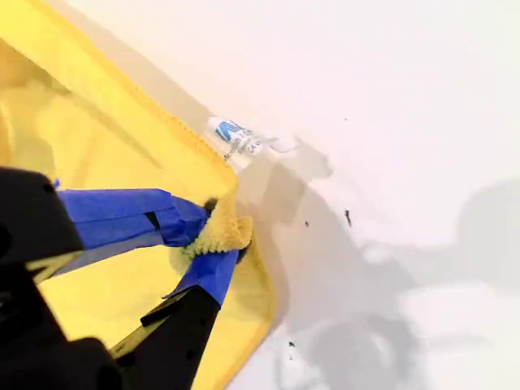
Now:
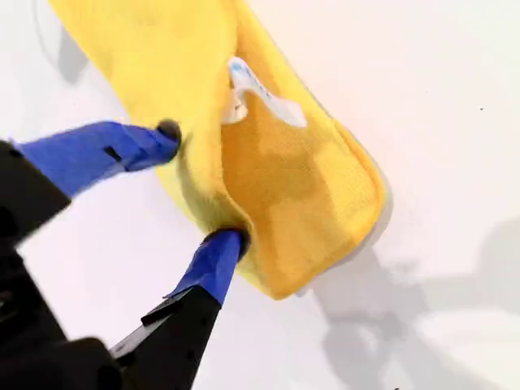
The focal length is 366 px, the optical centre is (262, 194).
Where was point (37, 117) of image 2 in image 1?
out of view
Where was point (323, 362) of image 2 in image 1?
out of view
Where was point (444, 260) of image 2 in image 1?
out of view
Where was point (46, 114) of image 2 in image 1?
out of view
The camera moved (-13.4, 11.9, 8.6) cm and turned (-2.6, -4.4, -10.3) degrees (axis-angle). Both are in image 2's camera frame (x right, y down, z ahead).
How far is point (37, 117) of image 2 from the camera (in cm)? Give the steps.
In image 1: out of view, so can't triangulate
Depth by eye ≈ 32.4 cm
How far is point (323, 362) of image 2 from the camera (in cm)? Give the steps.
In image 1: out of view, so can't triangulate
Depth by eye ≈ 22.9 cm
